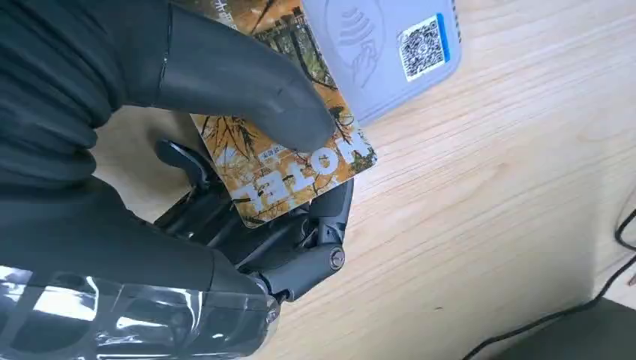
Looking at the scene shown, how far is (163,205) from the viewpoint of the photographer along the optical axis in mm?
182

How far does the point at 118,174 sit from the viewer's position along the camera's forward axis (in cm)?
16.9

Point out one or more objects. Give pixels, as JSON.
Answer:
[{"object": "orange patterned card", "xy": [289, 154]}, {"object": "QR sticker", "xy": [422, 46]}]
